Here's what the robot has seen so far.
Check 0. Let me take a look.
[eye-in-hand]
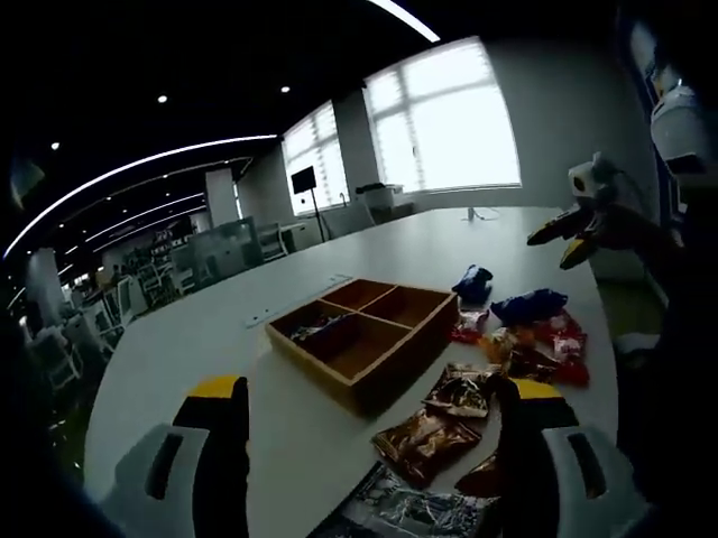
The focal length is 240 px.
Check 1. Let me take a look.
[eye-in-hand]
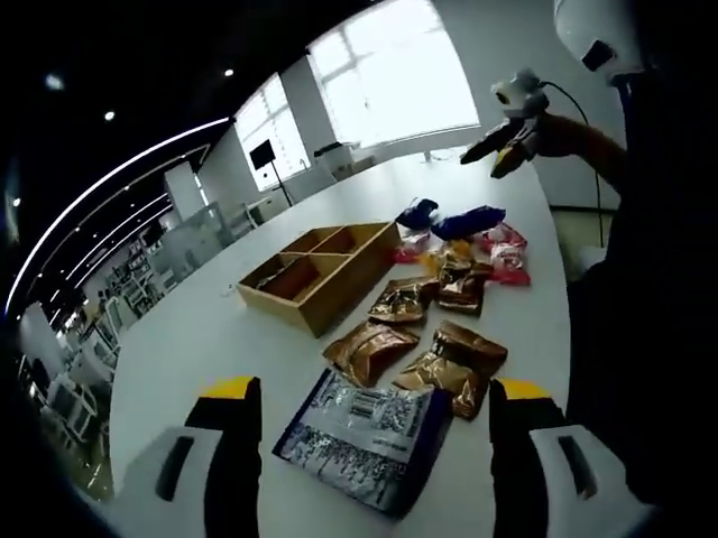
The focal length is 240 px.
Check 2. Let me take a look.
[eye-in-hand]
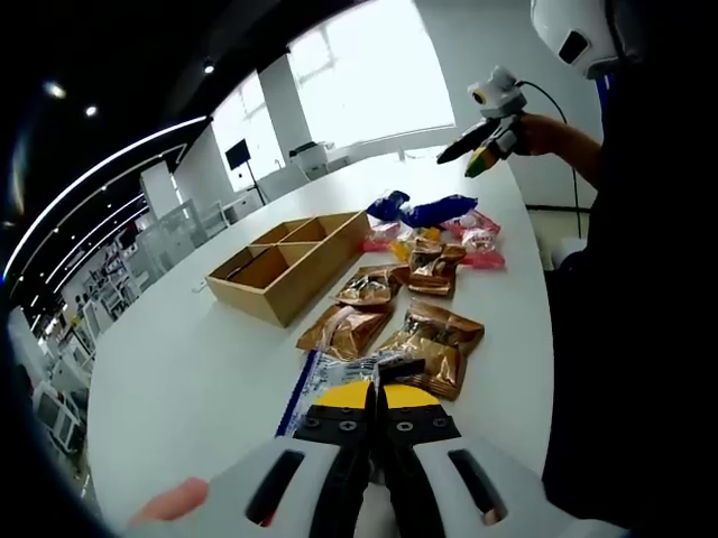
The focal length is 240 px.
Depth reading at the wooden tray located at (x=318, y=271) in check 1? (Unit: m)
0.4 m.
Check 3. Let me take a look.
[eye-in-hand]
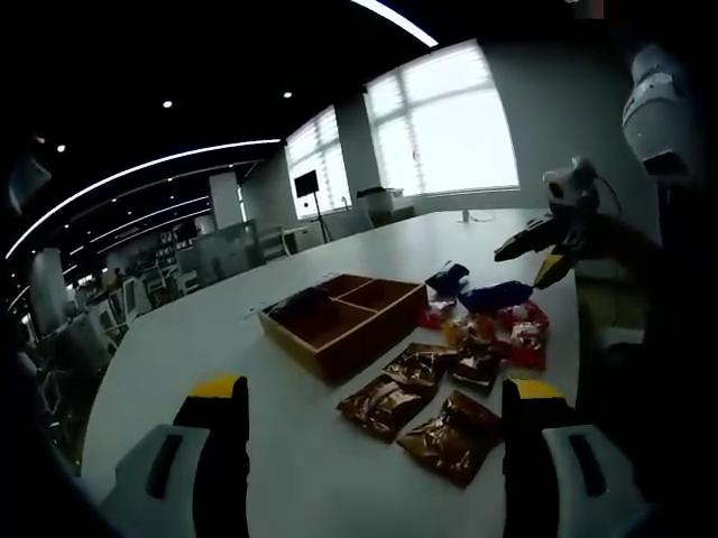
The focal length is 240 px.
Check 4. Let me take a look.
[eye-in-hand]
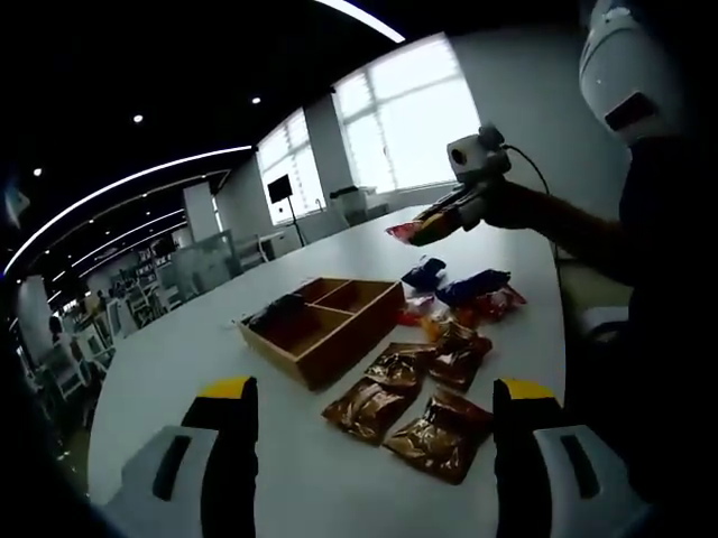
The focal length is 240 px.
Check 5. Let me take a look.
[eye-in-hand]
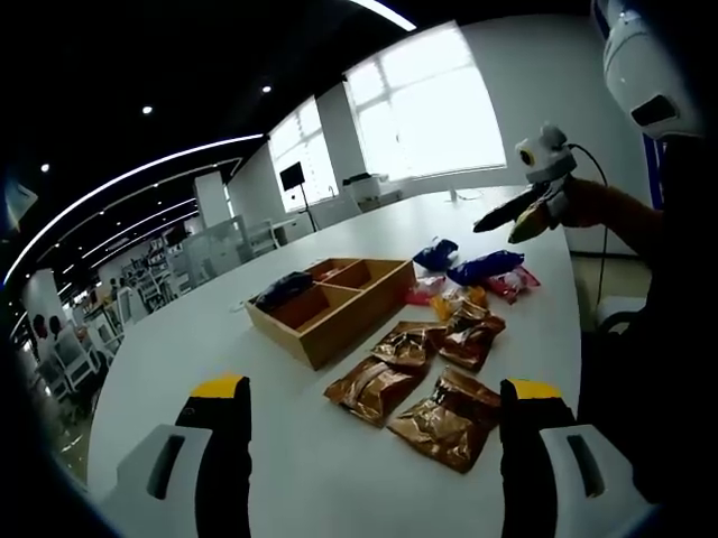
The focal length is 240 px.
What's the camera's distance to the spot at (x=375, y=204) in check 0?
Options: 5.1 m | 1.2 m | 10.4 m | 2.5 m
2.5 m
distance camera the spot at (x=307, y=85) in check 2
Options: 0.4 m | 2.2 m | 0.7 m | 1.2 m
2.2 m
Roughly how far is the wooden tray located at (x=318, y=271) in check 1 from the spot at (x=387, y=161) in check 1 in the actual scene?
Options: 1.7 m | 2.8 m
1.7 m
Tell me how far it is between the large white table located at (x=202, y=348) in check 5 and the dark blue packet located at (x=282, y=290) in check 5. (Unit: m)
0.2 m.
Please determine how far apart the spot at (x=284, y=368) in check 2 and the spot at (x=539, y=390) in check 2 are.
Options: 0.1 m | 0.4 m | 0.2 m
0.2 m
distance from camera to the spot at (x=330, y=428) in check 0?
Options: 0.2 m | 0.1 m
0.2 m
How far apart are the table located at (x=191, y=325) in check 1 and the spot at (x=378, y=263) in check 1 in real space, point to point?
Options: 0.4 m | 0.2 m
0.4 m
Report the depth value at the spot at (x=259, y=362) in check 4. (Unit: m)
0.3 m.
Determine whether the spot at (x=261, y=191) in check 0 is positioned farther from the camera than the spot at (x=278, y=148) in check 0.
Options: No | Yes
Yes
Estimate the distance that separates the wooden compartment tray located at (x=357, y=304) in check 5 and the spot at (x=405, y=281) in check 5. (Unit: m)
0.1 m.
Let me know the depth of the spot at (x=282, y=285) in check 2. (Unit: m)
0.2 m.
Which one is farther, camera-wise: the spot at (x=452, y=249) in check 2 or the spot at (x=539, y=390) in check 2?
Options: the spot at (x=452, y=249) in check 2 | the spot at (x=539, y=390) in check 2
the spot at (x=452, y=249) in check 2
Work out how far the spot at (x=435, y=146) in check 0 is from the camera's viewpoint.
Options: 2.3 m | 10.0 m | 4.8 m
2.3 m
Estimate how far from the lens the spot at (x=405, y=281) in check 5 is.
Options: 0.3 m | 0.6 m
0.3 m
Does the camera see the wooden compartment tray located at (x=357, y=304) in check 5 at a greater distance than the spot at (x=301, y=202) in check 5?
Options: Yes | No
No
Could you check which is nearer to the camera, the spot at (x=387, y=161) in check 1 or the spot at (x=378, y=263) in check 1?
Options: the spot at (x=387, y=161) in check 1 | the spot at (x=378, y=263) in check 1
the spot at (x=378, y=263) in check 1
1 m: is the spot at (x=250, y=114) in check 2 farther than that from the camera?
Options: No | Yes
Yes
